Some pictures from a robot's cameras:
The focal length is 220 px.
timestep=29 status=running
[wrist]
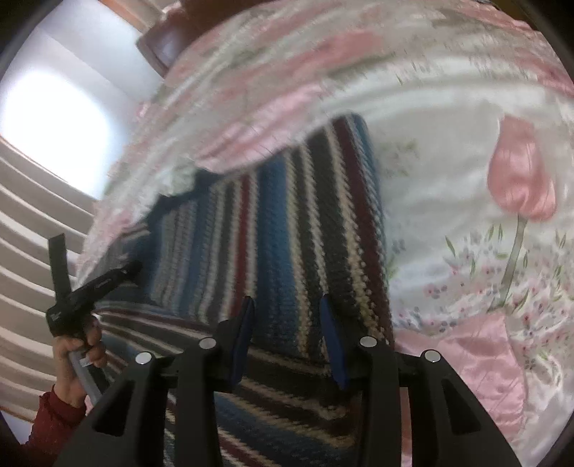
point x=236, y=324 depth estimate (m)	0.093
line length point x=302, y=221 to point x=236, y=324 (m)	0.083
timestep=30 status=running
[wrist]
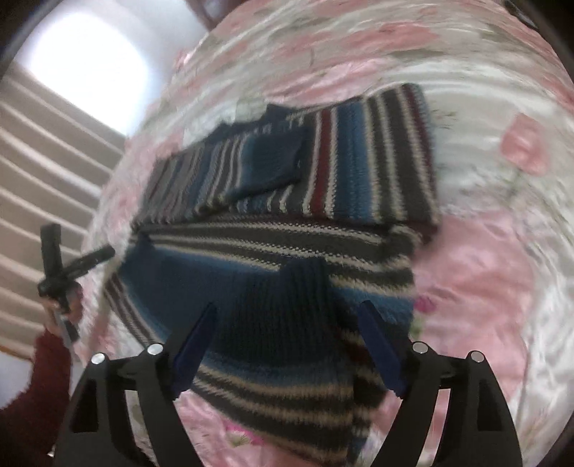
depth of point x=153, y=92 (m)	1.146
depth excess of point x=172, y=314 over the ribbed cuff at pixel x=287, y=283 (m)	0.064
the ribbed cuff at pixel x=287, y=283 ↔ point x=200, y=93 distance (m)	0.659
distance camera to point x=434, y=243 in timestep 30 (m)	0.138
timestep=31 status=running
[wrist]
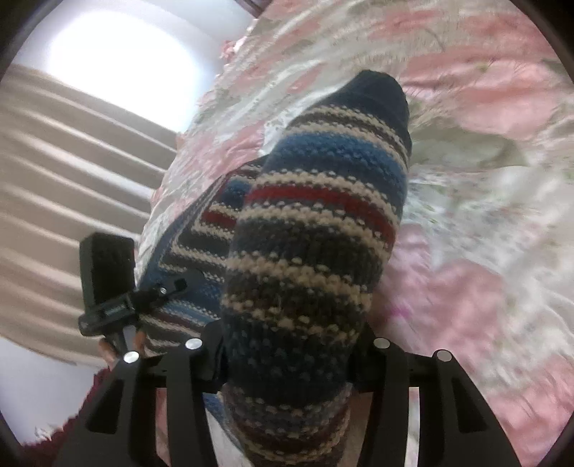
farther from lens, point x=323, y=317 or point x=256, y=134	point x=256, y=134
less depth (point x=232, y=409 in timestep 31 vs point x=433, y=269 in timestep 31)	point x=232, y=409 in timestep 31
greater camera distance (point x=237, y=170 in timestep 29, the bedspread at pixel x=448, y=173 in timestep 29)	point x=237, y=170 in timestep 29
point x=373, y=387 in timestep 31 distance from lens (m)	0.064
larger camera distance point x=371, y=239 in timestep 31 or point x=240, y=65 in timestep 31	point x=240, y=65 in timestep 31
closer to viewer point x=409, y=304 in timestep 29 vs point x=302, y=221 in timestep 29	point x=409, y=304 in timestep 29
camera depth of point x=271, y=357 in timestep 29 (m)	0.136
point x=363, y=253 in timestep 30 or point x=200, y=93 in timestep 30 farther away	point x=200, y=93 in timestep 30
